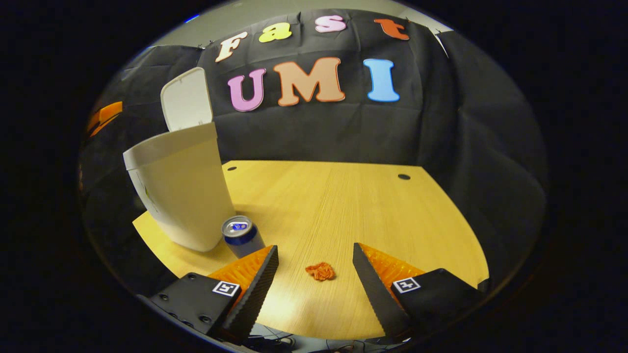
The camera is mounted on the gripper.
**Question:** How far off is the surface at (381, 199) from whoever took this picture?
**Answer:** 17.6 in.

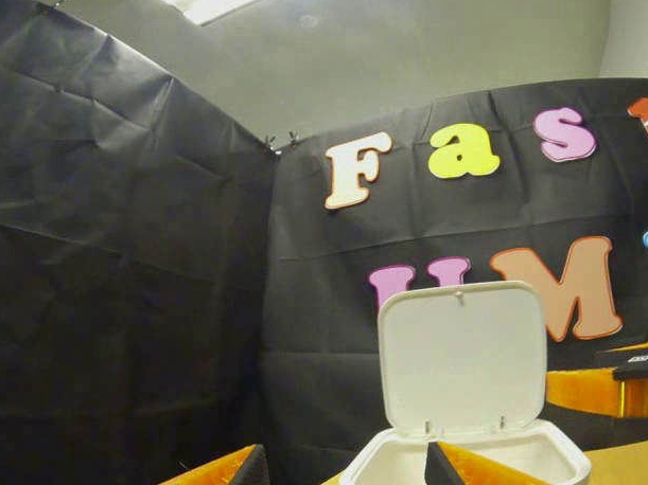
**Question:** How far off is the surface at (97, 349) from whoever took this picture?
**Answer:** 20.1 in.

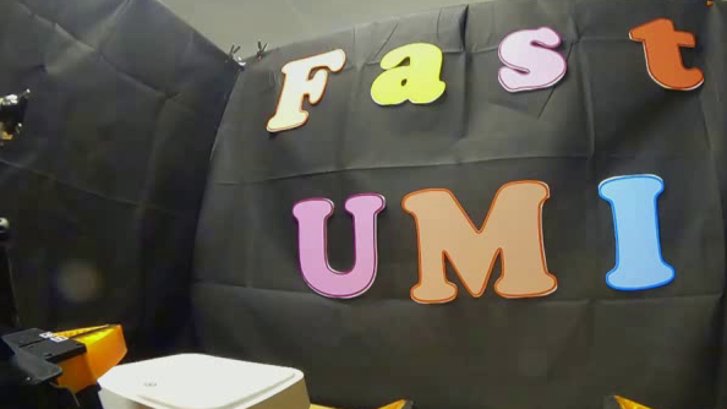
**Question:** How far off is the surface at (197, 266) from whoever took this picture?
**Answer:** 52.1 in.

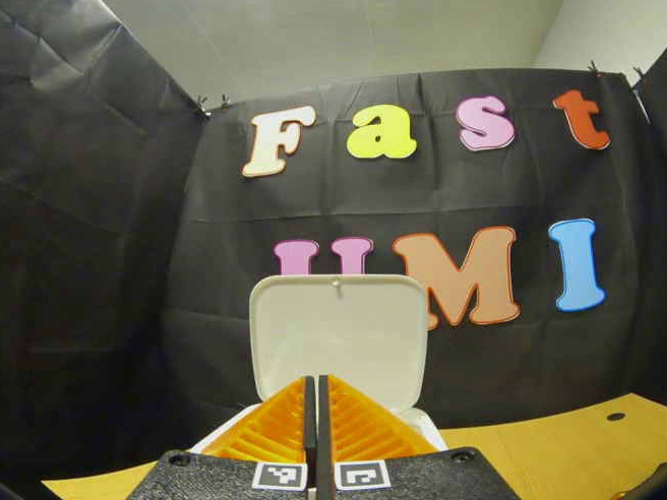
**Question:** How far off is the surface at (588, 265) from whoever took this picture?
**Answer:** 27.4 in.

